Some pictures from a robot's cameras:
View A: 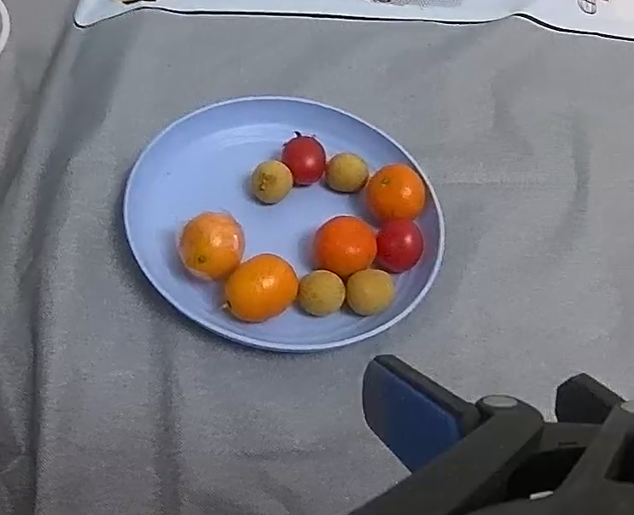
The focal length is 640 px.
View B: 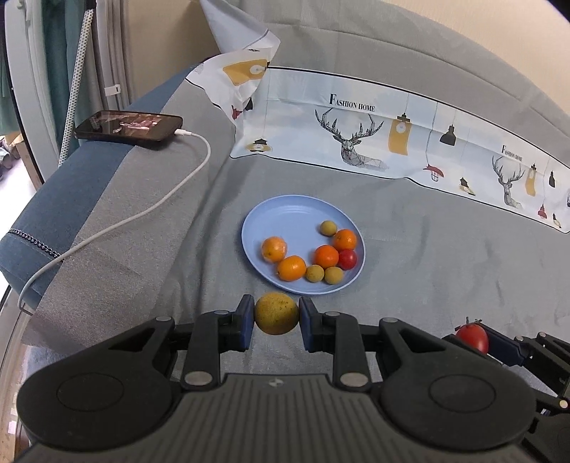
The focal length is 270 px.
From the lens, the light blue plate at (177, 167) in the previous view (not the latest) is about 40.4 centimetres away.
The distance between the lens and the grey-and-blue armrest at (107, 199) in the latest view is 22.7 centimetres.
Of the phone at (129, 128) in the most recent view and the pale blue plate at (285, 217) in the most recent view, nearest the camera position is the phone.
